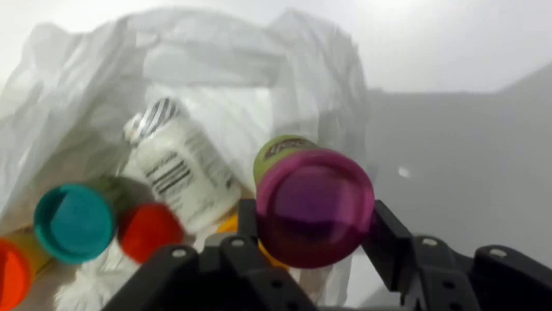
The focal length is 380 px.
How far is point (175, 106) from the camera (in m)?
0.253
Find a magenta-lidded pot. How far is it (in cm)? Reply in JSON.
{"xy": [316, 211], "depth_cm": 15.3}
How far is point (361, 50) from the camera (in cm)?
26.5
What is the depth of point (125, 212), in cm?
26.8
